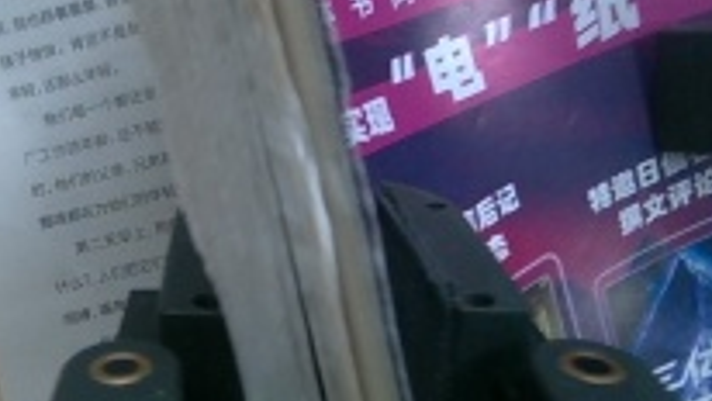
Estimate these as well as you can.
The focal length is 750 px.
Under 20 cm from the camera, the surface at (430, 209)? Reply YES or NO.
YES
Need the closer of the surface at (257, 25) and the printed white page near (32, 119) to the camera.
The surface at (257, 25)
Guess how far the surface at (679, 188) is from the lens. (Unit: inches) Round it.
6 in
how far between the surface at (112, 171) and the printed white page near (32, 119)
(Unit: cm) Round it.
2 cm
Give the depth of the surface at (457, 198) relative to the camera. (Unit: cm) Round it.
15 cm
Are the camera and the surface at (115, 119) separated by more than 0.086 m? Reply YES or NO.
YES
